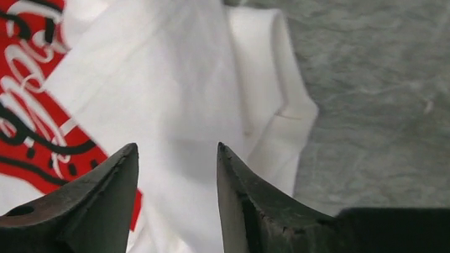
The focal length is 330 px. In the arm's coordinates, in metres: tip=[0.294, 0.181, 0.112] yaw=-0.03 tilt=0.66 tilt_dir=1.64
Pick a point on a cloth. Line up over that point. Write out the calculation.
Cloth: pixel (79, 40)
Spot straight below the gripper: (183, 130)
Gap right in the picture ~ -0.053 m
Gap up in the picture ~ 0.048 m
Picture right, in the arm's axes = (cos(yaw), sin(yaw)) = (cos(-0.03), sin(-0.03)) = (1.000, -0.030)
Picture up, in the arm's axes = (-sin(yaw), cos(yaw)) = (0.030, 1.000)
Move = gap right * picture right + gap up * picture up = -0.053 * (1.000, -0.030) + 0.048 * (0.030, 1.000) = (-0.052, 0.050) m
Target = tip + move = (0.294, 0.181) + (-0.052, 0.050) = (0.242, 0.231) m
Distance to move = sqrt((-0.052)**2 + 0.050**2) = 0.072 m
Lined up before the move (within 0.02 m)? 0.072 >= 0.02, so no
